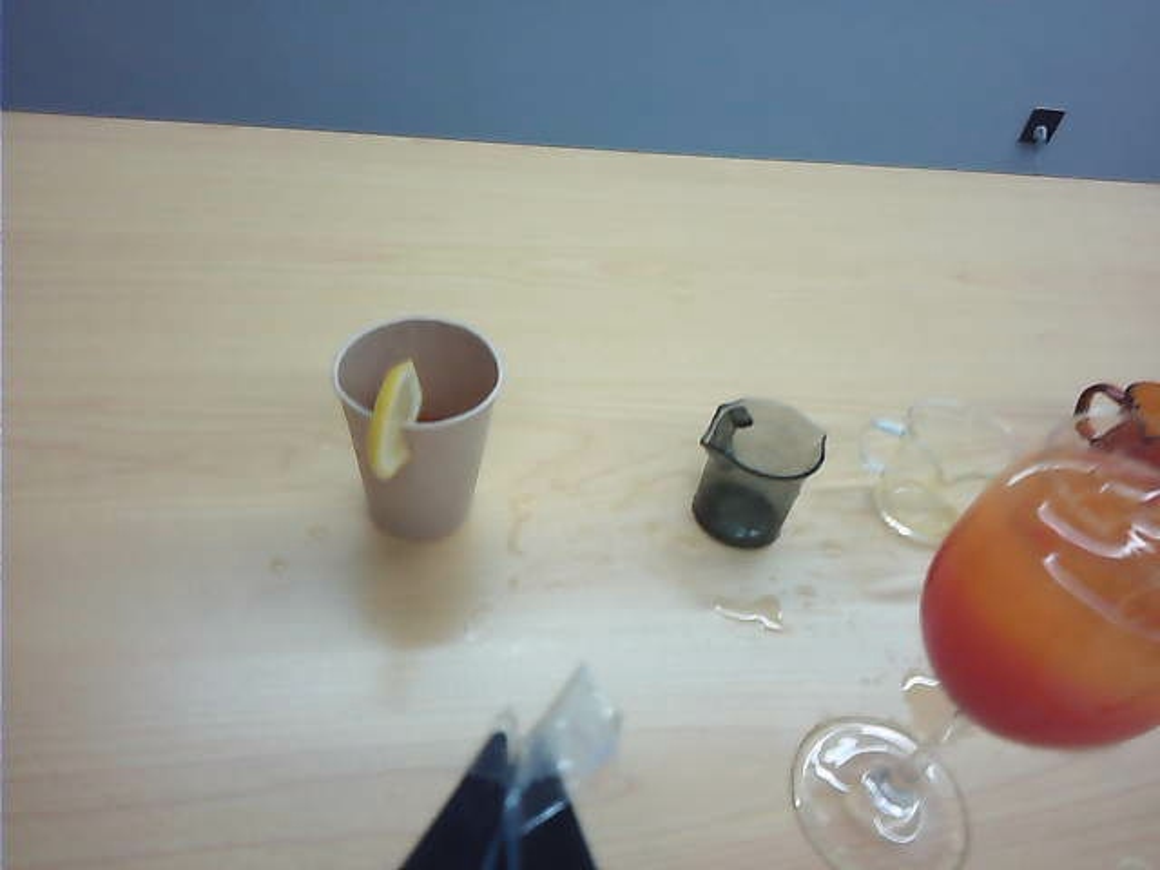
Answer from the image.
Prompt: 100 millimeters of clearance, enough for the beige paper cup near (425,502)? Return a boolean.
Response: True

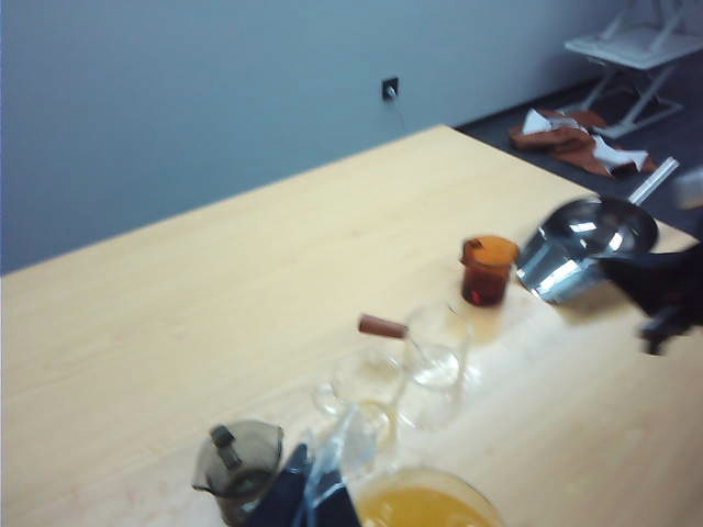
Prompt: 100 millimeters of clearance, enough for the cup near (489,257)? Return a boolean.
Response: True

